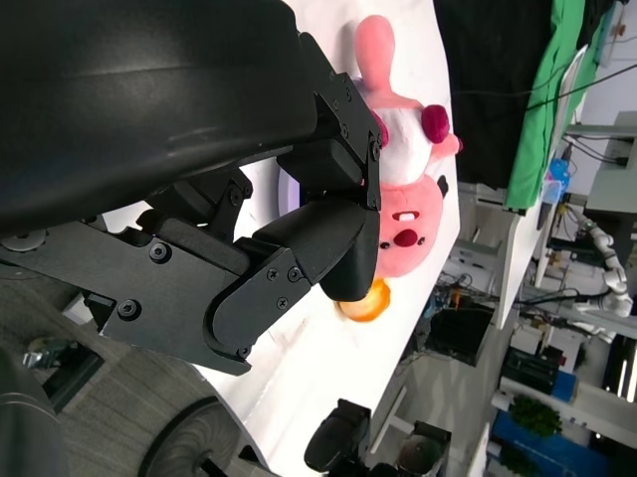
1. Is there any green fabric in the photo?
Yes, green fabric hangs near the top right.
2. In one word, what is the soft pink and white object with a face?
Plushie
3. the depth at the doll at x=403, y=190? A rough figure will do.
37 centimetres
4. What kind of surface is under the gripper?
A white tabletop
